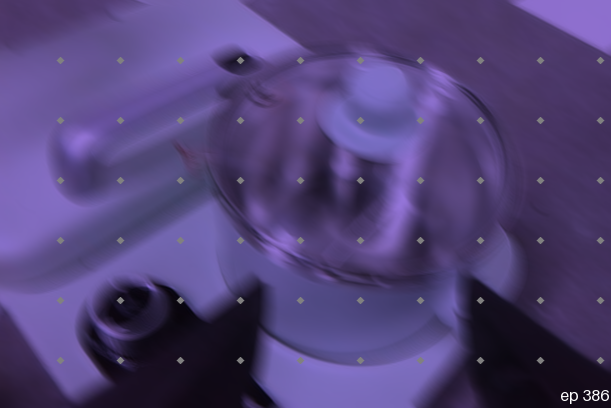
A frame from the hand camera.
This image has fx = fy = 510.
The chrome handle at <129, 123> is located 0.207 metres from the end effector's fingertips.
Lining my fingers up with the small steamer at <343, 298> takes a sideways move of 0.009 metres to the left.
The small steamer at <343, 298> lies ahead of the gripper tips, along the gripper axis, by 0.085 metres.
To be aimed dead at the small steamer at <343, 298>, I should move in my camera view down.
